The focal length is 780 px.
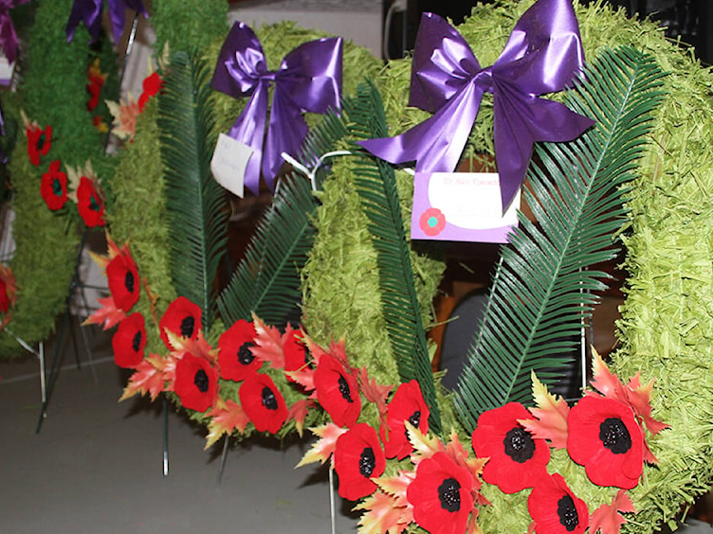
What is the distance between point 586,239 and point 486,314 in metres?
0.17

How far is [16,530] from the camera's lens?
4.44ft

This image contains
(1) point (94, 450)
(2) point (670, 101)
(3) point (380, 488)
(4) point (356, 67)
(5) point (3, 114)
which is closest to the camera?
(2) point (670, 101)

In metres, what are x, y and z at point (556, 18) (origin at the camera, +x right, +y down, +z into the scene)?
(0.24, -0.30, 0.94)

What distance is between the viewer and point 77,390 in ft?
6.95

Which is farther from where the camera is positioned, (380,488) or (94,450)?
(94,450)

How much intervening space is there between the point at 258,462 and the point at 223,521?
263mm

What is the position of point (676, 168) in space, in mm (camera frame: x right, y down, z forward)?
(359, -111, 888)

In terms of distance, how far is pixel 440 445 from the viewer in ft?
3.33

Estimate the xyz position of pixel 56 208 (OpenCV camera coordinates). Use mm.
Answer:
(-708, -138, 1818)

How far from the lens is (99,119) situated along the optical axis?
7.59 ft

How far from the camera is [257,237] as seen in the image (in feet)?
4.77

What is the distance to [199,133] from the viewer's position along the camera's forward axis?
1481 mm

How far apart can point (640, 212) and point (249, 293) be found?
29.6 inches

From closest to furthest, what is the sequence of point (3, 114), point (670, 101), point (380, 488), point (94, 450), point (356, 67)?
point (670, 101) → point (380, 488) → point (356, 67) → point (94, 450) → point (3, 114)

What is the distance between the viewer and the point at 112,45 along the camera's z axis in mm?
2182

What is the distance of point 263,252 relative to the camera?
1424mm

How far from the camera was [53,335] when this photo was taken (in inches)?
106

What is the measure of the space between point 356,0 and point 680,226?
303 centimetres

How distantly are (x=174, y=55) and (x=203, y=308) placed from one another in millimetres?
512

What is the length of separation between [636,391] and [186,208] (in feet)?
3.05

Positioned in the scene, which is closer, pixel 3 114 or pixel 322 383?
pixel 322 383
